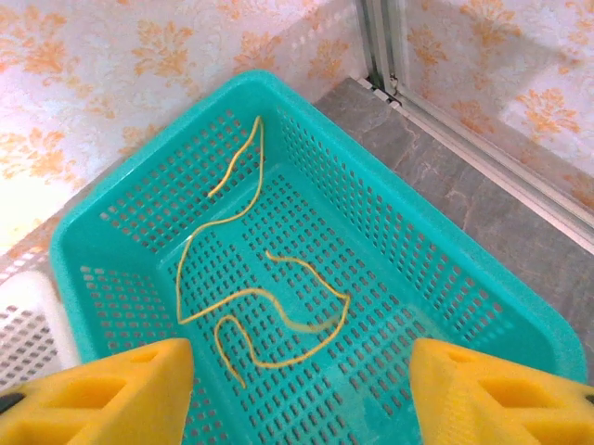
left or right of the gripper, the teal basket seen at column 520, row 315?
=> Right
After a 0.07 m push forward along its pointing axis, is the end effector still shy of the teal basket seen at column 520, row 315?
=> Yes
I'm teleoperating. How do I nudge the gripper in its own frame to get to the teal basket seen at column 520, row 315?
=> 0.121 m right; 0.063 m down; 0.087 m forward
